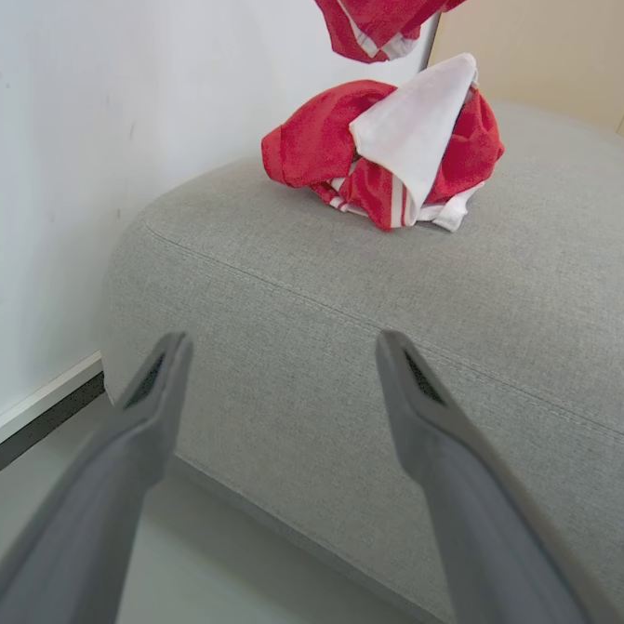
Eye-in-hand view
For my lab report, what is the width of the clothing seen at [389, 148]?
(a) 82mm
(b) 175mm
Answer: (b) 175mm
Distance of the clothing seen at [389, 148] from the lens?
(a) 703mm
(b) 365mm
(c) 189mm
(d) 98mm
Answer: (b) 365mm
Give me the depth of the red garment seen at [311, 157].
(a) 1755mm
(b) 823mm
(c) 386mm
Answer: (c) 386mm
